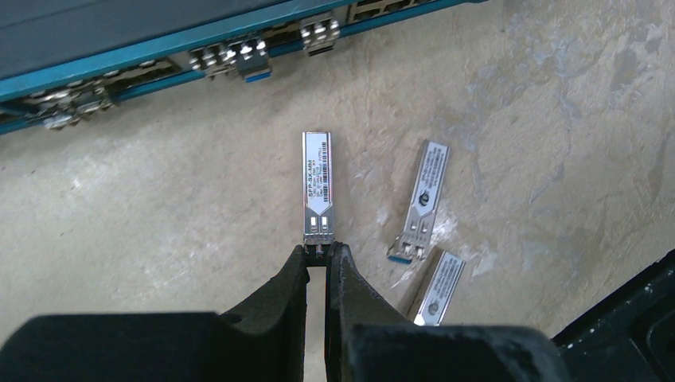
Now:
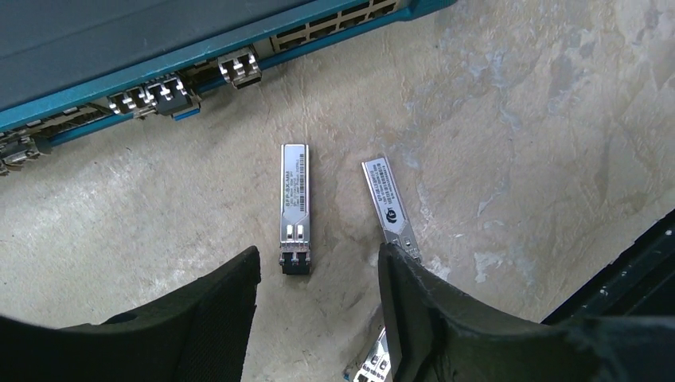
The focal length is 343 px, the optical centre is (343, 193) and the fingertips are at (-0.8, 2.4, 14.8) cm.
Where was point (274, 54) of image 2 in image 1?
[346, 24]
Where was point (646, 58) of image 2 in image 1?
out of view
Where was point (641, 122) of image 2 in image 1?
out of view
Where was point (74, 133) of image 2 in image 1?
[141, 89]
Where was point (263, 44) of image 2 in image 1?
[341, 11]
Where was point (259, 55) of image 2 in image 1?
[339, 22]
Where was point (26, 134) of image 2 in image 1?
[100, 85]
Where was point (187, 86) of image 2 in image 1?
[265, 47]
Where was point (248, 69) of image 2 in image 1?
[328, 35]
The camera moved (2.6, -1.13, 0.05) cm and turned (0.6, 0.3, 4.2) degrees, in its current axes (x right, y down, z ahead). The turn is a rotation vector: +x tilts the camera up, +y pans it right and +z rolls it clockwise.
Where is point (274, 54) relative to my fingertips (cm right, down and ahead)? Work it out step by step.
Same point in image 1: (346, 24)
Lens distortion: small
Corrected for the turn = (346, 24) rotated by (-0.6, -0.3, -4.2) degrees = (332, 29)
Shift in x = 332 - 274 = 58 px
Pixels from centre = 332 - 343 = -11 px
Depth = (focal length × move right - pixels from centre × move ahead) / shift = (343 × 2.6 - (-11) × 0.05) / 58 = (891.8 - (-0.55)) / 58 = 892.35 / 58 = 15.4 cm
Right of the camera = (x - centre x) × depth / focal length = (274 - 343) × 15.4 / 343 = -3.1 cm
Down from the camera = (y - centre y) × depth / focal length = (54 - 193) × 15.4 / 343 = -6.2 cm
From the fingertips = (right, down, depth) - fingertips = (-3.1, -6.2, 15.4) - (-0.8, 2.4, 14.8) = (-2.3, -8.6, 0.6) cm
Between the fingers? no
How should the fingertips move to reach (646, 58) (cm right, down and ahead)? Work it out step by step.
Same point in image 1: out of view, so can't triangulate
Estimated depth ≈ 17.9 cm
Right of the camera ≈ 16.1 cm
Down from the camera ≈ -7.2 cm
From the fingertips = (right, down, depth) - fingertips = (16.1, -7.2, 17.9) - (-0.8, 2.4, 14.8) = (16.9, -9.6, 3.1) cm
Between the fingers? no
